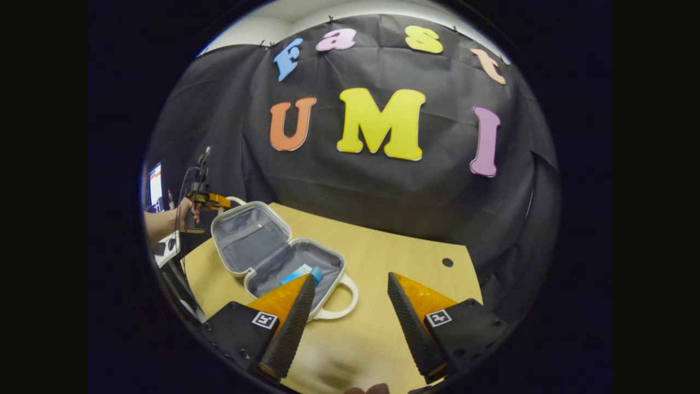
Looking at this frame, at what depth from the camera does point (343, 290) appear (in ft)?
1.620

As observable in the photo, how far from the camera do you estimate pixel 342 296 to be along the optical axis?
472mm

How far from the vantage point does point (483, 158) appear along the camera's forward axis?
53.3cm

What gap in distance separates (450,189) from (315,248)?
58.8 centimetres

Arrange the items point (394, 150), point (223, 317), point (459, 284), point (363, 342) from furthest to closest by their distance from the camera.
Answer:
1. point (394, 150)
2. point (459, 284)
3. point (363, 342)
4. point (223, 317)

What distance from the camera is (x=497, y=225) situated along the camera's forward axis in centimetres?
61.5

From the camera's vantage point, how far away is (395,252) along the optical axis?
67.6cm

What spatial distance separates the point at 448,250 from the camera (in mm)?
679

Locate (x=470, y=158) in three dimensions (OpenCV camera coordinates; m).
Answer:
(0.487, -0.246, 0.561)

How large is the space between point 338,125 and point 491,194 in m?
0.761

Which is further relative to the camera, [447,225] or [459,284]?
[447,225]

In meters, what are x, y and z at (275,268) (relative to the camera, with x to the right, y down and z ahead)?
(-0.216, 0.186, 0.486)

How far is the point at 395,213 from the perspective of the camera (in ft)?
2.615

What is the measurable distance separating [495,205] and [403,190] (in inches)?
17.32

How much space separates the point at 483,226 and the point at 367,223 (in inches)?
22.31

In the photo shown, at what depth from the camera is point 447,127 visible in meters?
0.549

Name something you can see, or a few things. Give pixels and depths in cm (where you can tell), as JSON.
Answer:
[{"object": "small grey suitcase", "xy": [279, 249]}, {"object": "blue-capped skin care tube", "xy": [302, 271]}, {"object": "wooden table", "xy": [394, 257], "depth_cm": 64.9}]

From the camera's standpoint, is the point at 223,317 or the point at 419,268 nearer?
the point at 223,317
